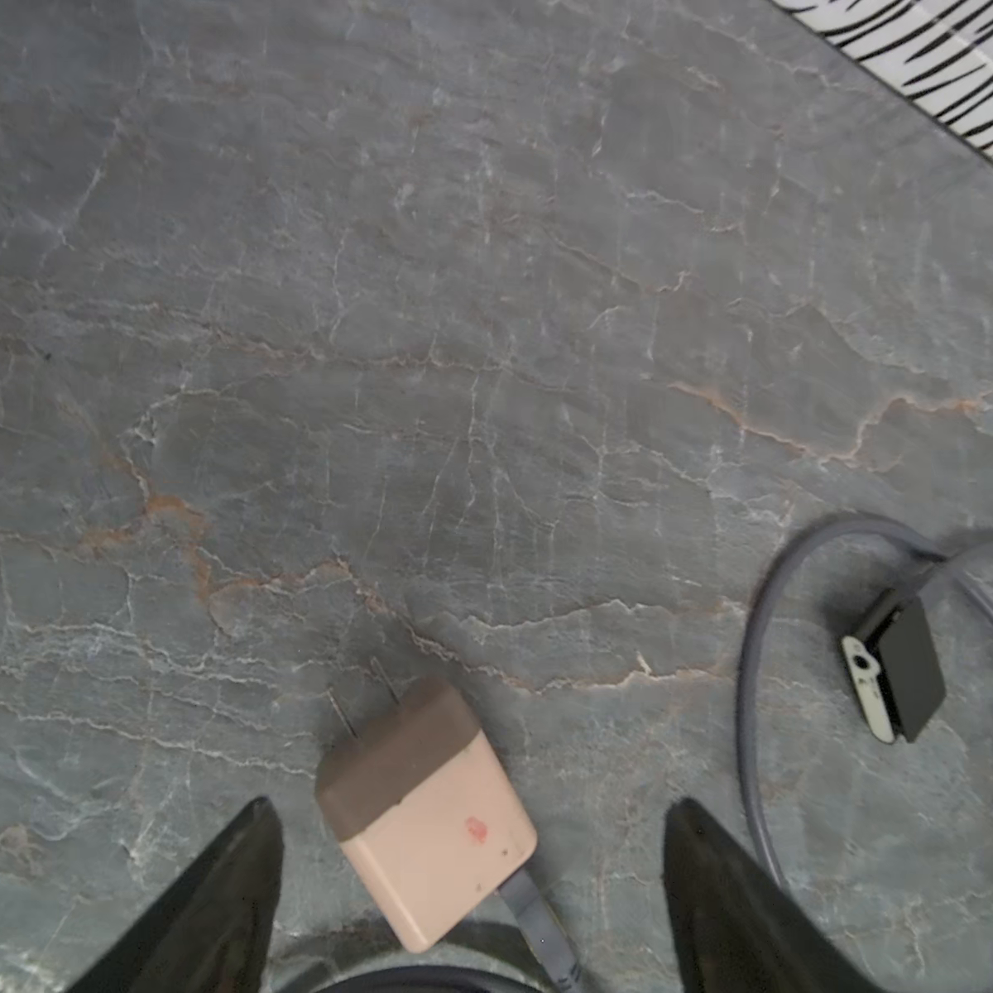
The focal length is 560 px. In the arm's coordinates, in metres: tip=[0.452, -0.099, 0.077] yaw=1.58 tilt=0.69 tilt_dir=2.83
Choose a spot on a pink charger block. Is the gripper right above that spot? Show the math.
Pink charger block: at (426, 817)
Where the gripper would land: (429, 752)
Offset right in the image ~ -0.001 m
Offset up in the image ~ -0.015 m
Image right, in the arm's axes = (cos(yaw), sin(yaw)) = (cos(1.58), sin(1.58)) = (-0.009, 1.000)
Image up, in the arm's axes = (-sin(yaw), cos(yaw)) = (-1.000, -0.009)
Move = offset right * image right + offset up * image up = -0.001 * (-0.009, 1.000) + (-0.015) * (-1.000, -0.009) = (0.015, -0.001) m
Target = tip + move = (0.452, -0.099) + (0.015, -0.001) = (0.467, -0.100) m
Length of the move = sqrt(0.015**2 + (-0.001)**2) = 0.015 m
Lined up (within 0.02 m)? 0.015 < 0.02, so yes
